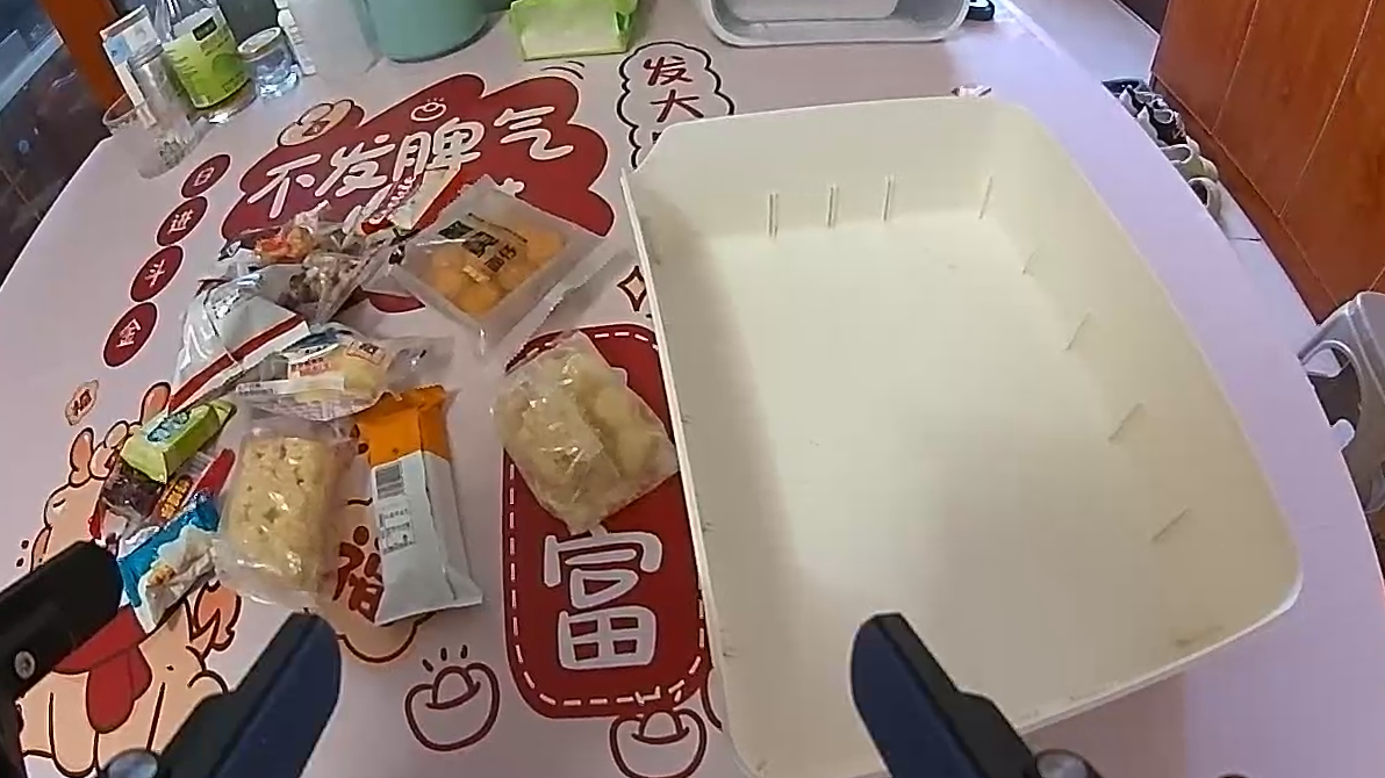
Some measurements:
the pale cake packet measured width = 6.6 centimetres.
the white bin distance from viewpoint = 33.6 centimetres.
